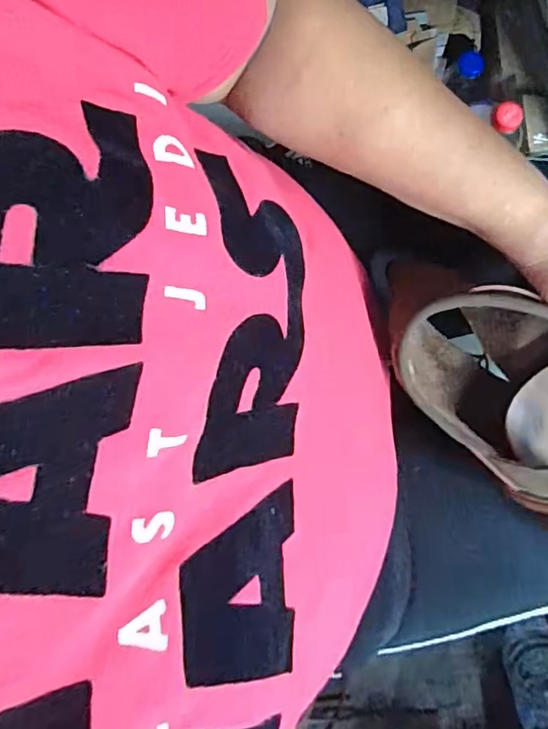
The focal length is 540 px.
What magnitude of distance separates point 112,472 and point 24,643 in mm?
38

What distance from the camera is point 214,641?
18.9 cm

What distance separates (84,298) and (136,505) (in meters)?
0.06

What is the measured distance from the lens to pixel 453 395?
35.6cm

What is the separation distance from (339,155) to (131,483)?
198mm

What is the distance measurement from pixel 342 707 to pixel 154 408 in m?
0.79

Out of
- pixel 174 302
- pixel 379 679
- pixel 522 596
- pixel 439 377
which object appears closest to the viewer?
pixel 174 302

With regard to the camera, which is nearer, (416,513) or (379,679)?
(416,513)

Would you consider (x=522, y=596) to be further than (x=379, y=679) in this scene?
No

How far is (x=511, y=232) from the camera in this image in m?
0.28

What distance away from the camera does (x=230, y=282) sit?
17.5 cm

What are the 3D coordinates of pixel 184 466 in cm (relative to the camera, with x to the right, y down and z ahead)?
(-2.4, 2.4, 18.1)

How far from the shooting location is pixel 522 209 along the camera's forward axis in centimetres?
26.2

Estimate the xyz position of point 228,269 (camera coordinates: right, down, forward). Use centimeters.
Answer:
(-1.4, -3.4, 17.5)

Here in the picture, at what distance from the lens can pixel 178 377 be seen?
0.17m

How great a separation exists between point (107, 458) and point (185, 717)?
0.233ft

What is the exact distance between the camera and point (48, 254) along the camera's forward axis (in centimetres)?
14.3

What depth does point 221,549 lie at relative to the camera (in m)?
0.20

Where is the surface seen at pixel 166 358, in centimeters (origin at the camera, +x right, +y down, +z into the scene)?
(-2.9, -0.6, 16.6)

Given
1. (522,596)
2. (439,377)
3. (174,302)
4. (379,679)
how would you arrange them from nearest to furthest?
(174,302), (439,377), (522,596), (379,679)

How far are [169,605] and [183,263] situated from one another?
0.09m

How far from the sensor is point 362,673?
2.738 ft
